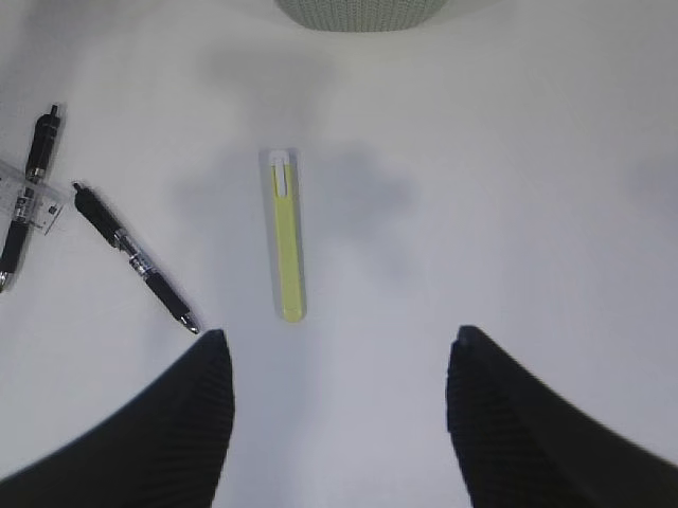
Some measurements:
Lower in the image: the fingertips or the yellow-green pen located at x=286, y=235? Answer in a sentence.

In the image, the fingertips appear lower than the yellow-green pen located at x=286, y=235.

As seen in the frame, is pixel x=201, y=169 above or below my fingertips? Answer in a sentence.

In the frame, pixel x=201, y=169 is above the fingertips.

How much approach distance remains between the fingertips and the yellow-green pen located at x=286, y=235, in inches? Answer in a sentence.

Depth-wise, along the approach, the yellow-green pen located at x=286, y=235 lies in front of the fingers by 9.8 in.

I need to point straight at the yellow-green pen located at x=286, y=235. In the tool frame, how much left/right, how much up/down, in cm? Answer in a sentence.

To line the gripper up with the yellow-green pen located at x=286, y=235 in its own frame, it should move 3.2 cm left and 8.6 cm down.

